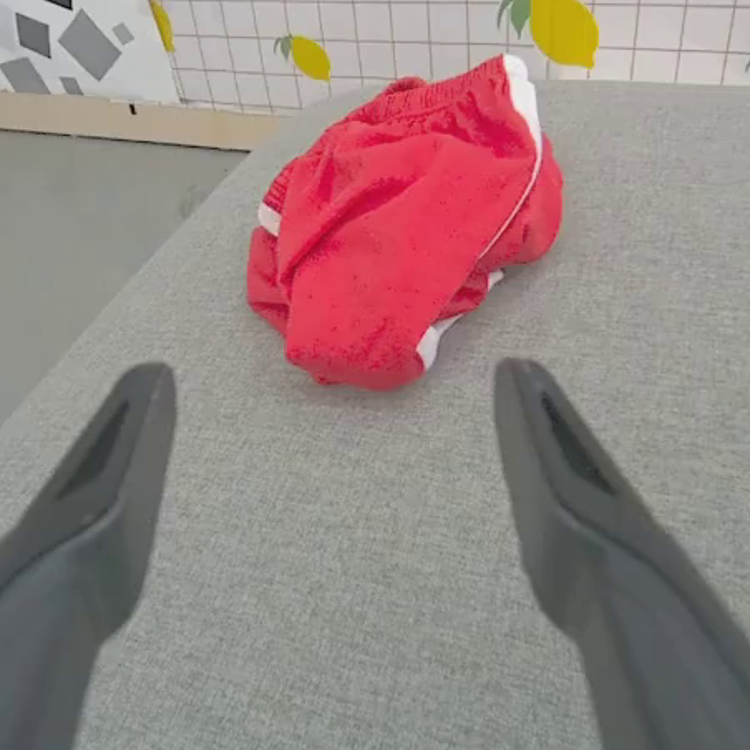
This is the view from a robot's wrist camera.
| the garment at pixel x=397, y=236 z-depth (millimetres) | 297 |
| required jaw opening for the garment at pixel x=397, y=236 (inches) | 4 |
